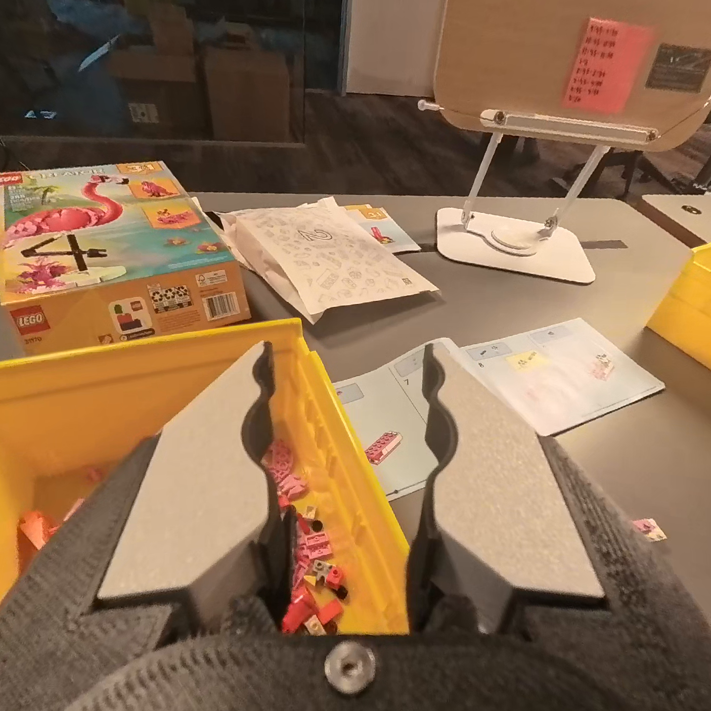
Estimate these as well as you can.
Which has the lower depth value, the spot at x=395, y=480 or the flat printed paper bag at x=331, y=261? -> The spot at x=395, y=480.
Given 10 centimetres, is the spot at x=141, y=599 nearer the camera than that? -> Yes.
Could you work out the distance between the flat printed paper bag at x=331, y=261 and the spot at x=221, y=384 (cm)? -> About 36.9 centimetres.
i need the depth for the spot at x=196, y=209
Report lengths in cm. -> About 46.9 centimetres.
